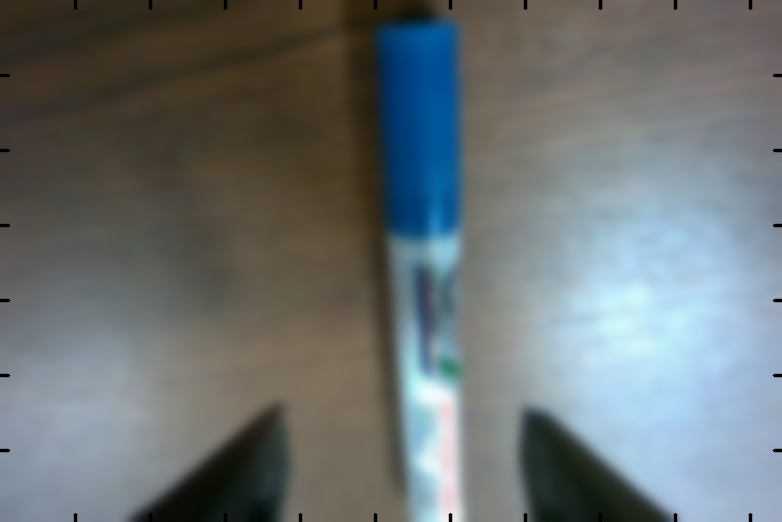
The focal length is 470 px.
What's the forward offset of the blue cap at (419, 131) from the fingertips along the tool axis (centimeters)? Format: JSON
{"answer_cm": 2.0}

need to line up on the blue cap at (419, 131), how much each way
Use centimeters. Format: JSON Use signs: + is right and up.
{"right_cm": 0.2, "up_cm": 5.6}

